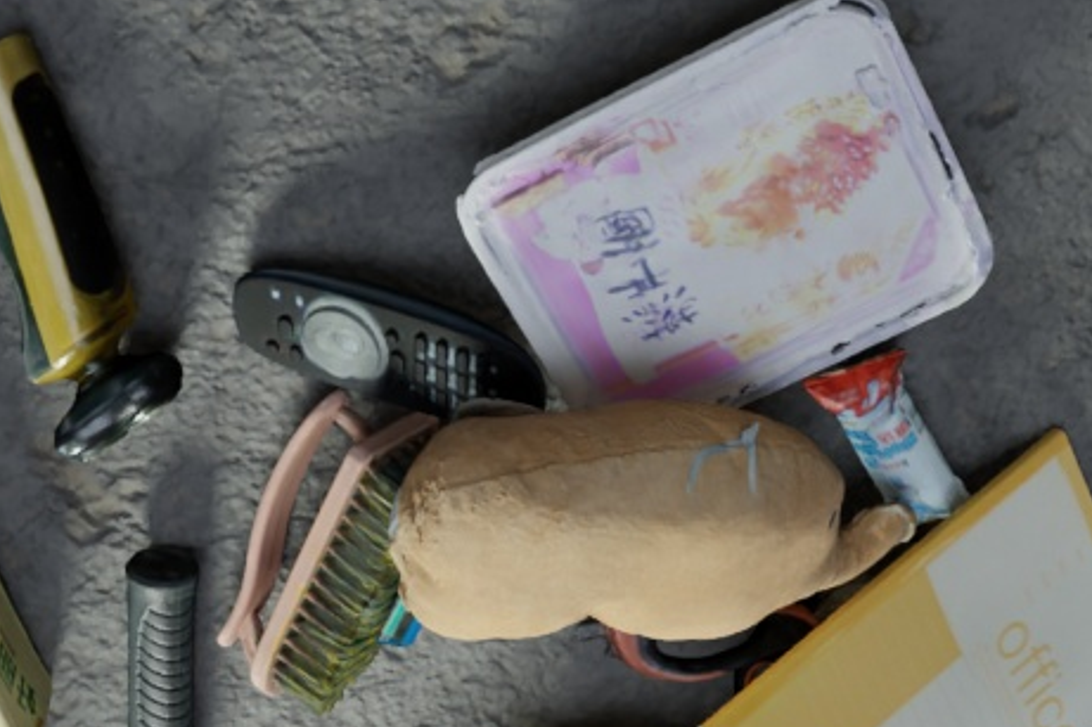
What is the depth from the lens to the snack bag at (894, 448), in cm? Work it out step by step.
Opposite edges: (854, 360), (928, 525)
Actual size parallel to the image plane ≈ 7.6 cm
Size in the image = sqrt((928 - 854)^2 + (525 - 360)^2) = 181 px
Focal length ≈ 2170 px
Depth = focal length * actual size / size in the image = 2170 * 7.6 / 181 = 91.1 cm
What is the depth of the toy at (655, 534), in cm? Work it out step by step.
Opposite edges: (395, 521), (916, 521)
Actual size parallel to the image plane ≈ 20.1 cm
Size in the image = 916 - 395 = 521 px
Depth = focal length * actual size / size in the image = 2170 * 20.1 / 521 = 83.7 cm
